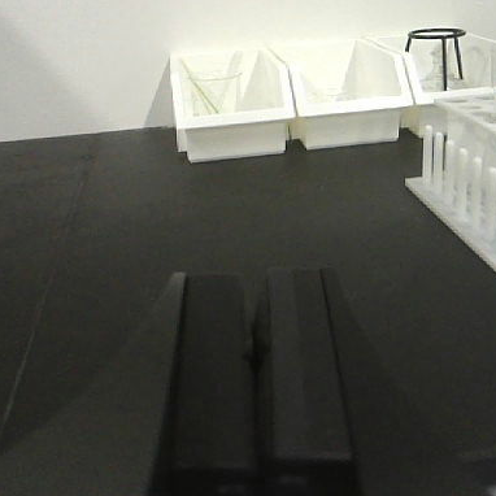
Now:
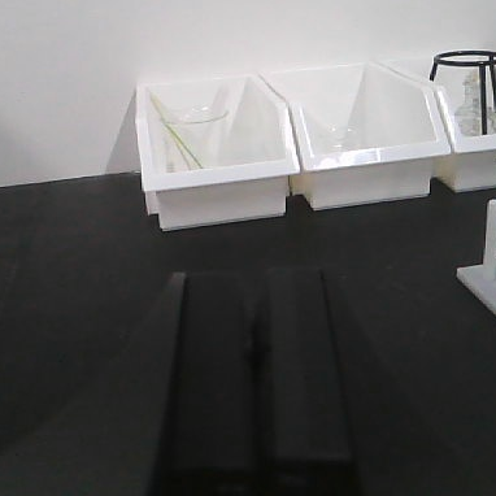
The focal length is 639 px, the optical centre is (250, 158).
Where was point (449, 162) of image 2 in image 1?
[414, 114]
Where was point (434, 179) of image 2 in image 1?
[404, 129]
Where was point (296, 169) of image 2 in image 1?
[292, 115]
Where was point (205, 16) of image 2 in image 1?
out of view
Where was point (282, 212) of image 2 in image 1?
[282, 150]
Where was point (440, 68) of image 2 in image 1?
[413, 41]
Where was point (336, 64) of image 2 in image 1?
[332, 40]
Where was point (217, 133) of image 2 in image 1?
[234, 92]
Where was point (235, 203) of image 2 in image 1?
[246, 141]
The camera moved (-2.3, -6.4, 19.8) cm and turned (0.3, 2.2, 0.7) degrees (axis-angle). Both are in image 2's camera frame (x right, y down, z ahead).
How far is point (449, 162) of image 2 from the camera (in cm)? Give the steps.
In image 1: (414, 114)
Lens distortion: small
Without the rotation = (414, 114) rotated by (-0.3, -2.2, -0.7) degrees = (388, 116)
Parallax in x = 388 - 449 = -61 px
Pixels from centre = 388 - 250 = 138 px
Depth = (focal length · move right - pixels from centre · move ahead) / parallax = (639 · (-2.3) - 138 · 19.8) / (-61) = (-1469.7 - 2732.4) / (-61) = -4202.1 / (-61) = 68.9 cm
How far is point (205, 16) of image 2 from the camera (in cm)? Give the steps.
In image 1: out of view, so can't triangulate
Estimated depth ≈ 80.8 cm
